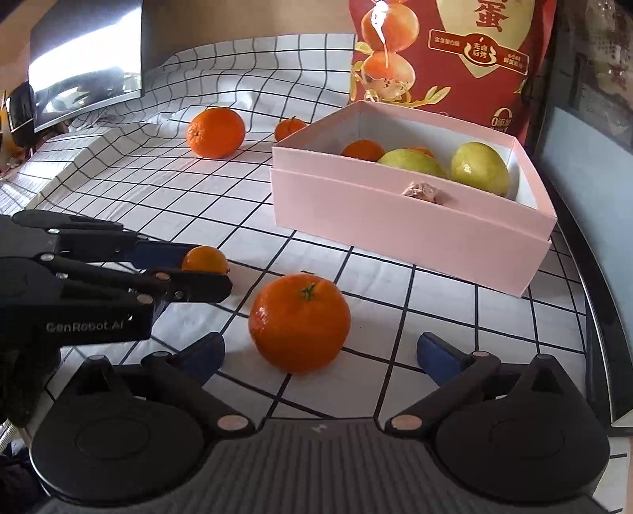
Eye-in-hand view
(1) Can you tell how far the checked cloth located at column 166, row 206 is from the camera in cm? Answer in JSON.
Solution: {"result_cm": 27.3}
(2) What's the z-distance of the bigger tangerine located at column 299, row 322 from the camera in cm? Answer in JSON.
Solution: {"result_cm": 12.7}
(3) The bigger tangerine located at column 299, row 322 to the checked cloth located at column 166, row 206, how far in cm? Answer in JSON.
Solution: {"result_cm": 22.7}
